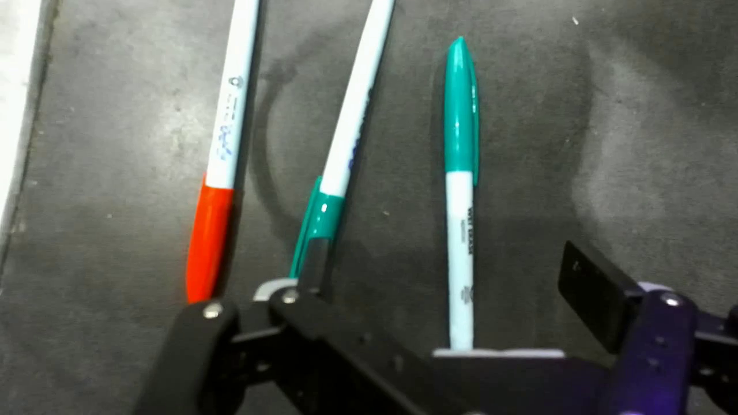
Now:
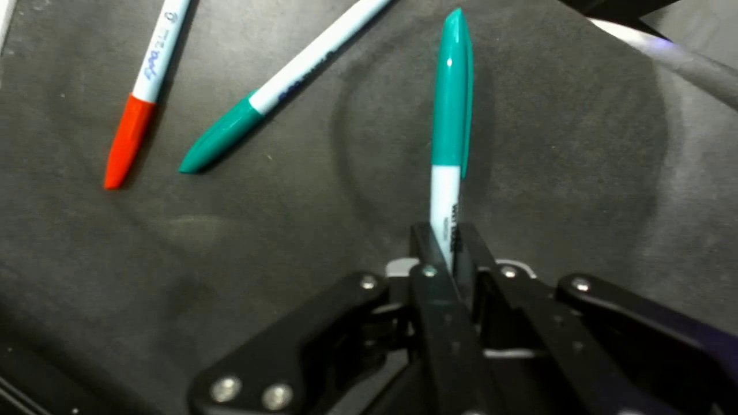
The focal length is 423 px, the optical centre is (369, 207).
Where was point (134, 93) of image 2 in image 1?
[207, 182]
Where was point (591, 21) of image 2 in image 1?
out of view
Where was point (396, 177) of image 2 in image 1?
[543, 191]
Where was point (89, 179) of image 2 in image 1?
[160, 311]
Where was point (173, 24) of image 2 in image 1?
[239, 89]
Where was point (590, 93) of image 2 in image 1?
[725, 34]
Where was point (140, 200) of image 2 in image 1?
hidden
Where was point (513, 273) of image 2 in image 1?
on the gripper
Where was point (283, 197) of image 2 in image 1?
[415, 257]
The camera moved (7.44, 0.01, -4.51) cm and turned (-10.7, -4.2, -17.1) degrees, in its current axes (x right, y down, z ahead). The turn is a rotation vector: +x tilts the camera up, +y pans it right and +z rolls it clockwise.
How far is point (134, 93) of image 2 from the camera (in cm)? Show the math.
Same point in image 1: (207, 182)
Lens distortion: small
With the camera's turn undone = (207, 182) rotated by (10.7, 4.2, 17.1) degrees = (262, 60)
Disparity in x = 262 - 134 = 128 px
Pixels from centre = 262 - 369 = -107 px
Depth = (focal length · move right - pixels from centre · move ahead) / disparity = (423 · 7.44 - (-107) · (-4.51)) / 128 = (3147.12 - 482.57) / 128 = 2664.55 / 128 = 20.8 cm
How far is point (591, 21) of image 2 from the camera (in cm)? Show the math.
Same point in image 1: out of view, so can't triangulate
Depth ≈ 19.0 cm
